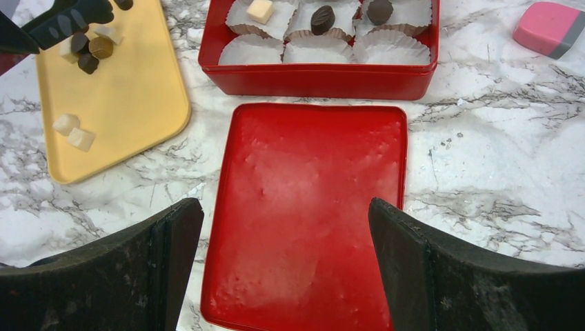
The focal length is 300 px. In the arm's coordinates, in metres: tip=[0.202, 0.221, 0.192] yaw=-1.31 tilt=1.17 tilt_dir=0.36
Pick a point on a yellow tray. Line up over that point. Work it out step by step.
Yellow tray: pixel (127, 100)
Spot straight below the gripper: (329, 230)
Offset right in the picture ≈ -0.274 m
Offset up in the picture ≈ 0.186 m
Picture right, in the arm's axes = (cos(yaw), sin(yaw)) = (cos(-1.31), sin(-1.31)) = (0.258, -0.966)
Picture up, in the arm's axes = (-sin(yaw), cos(yaw)) = (0.966, 0.258)
Move = offset right × picture right + offset up × picture up = -0.274 × (0.258, -0.966) + 0.186 × (0.966, 0.258) = (0.109, 0.313) m
Target = tip + move = (0.202, 0.221) + (0.109, 0.313) = (0.311, 0.534) m
Length of the move = √(0.109² + 0.313²) = 0.331 m
Lined up already (within 0.02 m)? 0.331 ≥ 0.02, so no
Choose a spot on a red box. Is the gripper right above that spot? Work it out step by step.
Red box: pixel (323, 81)
Spot straight below the gripper: (329, 230)
Offset right in the picture ≈ 0.006 m
Offset up in the picture ≈ 0.152 m
Picture right, in the arm's axes = (cos(yaw), sin(yaw)) = (cos(-1.31), sin(-1.31)) = (0.258, -0.966)
Picture up, in the arm's axes = (-sin(yaw), cos(yaw)) = (0.966, 0.258)
Move = offset right × picture right + offset up × picture up = 0.006 × (0.258, -0.966) + 0.152 × (0.966, 0.258) = (0.148, 0.033) m
Target = tip + move = (0.202, 0.221) + (0.148, 0.033) = (0.350, 0.254) m
Length of the move = √(0.148² + 0.033²) = 0.152 m
Lined up (within 0.02 m)? 0.152 ≥ 0.02, so no
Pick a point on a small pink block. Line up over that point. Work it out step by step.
Small pink block: pixel (551, 24)
Spot straight below the gripper: (329, 230)
Offset right in the picture ≈ 0.233 m
Offset up in the picture ≈ 0.193 m
Picture right, in the arm's axes = (cos(yaw), sin(yaw)) = (cos(-1.31), sin(-1.31)) = (0.258, -0.966)
Picture up, in the arm's axes = (-sin(yaw), cos(yaw)) = (0.966, 0.258)
Move = offset right × picture right + offset up × picture up = 0.233 × (0.258, -0.966) + 0.193 × (0.966, 0.258) = (0.247, -0.175) m
Target = tip + move = (0.202, 0.221) + (0.247, -0.175) = (0.449, 0.046) m
Length of the move = √(0.247² + (-0.175)²) = 0.303 m
Lined up already (within 0.02 m)? 0.303 ≥ 0.02, so no
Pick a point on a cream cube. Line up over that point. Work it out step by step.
Cream cube: pixel (80, 139)
Spot straight below the gripper: (329, 230)
Offset right in the picture ≈ -0.328 m
Offset up in the picture ≈ 0.127 m
Picture right, in the arm's axes = (cos(yaw), sin(yaw)) = (cos(-1.31), sin(-1.31)) = (0.258, -0.966)
Picture up, in the arm's axes = (-sin(yaw), cos(yaw)) = (0.966, 0.258)
Move = offset right × picture right + offset up × picture up = -0.328 × (0.258, -0.966) + 0.127 × (0.966, 0.258) = (0.038, 0.350) m
Target = tip + move = (0.202, 0.221) + (0.038, 0.350) = (0.240, 0.571) m
Length of the move = √(0.038² + 0.350²) = 0.352 m
Lined up already (within 0.02 m)? 0.352 ≥ 0.02, so no
